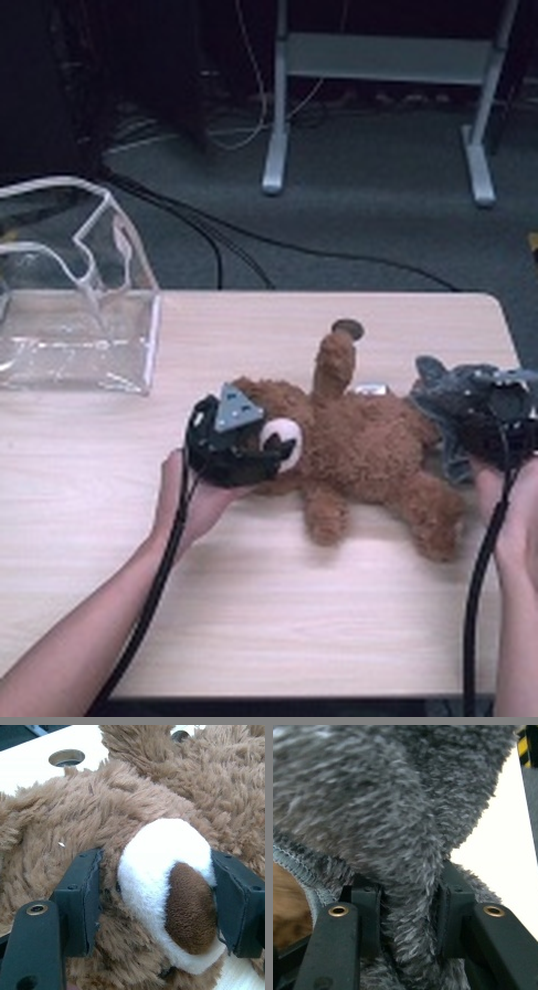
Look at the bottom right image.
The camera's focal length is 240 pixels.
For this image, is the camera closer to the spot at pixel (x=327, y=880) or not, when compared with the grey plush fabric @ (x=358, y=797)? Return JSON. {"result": false}
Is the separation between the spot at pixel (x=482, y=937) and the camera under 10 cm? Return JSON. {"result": true}
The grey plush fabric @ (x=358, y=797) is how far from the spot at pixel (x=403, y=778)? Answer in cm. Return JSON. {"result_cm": 1.5}
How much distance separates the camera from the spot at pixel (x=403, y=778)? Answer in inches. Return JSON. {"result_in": 2.8}
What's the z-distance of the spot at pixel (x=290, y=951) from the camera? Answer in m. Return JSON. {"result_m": 0.062}
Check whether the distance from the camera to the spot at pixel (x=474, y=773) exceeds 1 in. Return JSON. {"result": true}
